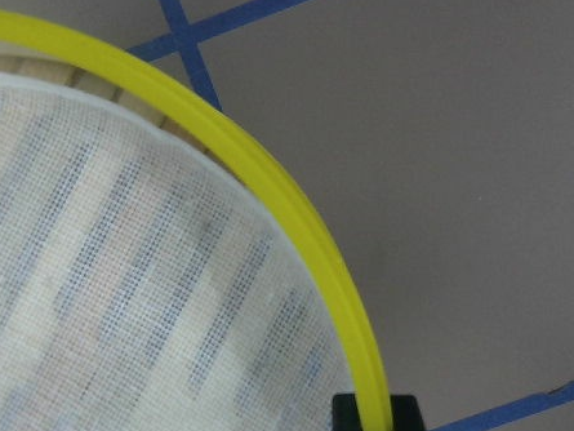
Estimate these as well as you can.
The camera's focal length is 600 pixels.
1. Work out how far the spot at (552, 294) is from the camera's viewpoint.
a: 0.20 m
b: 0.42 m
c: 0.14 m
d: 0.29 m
d
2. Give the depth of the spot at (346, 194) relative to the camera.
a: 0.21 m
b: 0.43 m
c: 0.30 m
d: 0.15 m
c
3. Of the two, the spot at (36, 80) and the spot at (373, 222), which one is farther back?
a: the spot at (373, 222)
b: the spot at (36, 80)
a
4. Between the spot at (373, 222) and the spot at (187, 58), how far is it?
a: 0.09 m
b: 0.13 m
b
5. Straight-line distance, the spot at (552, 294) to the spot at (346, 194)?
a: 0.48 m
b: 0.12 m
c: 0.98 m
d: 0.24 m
b
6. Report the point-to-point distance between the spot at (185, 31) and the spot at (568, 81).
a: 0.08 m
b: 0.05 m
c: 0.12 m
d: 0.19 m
d
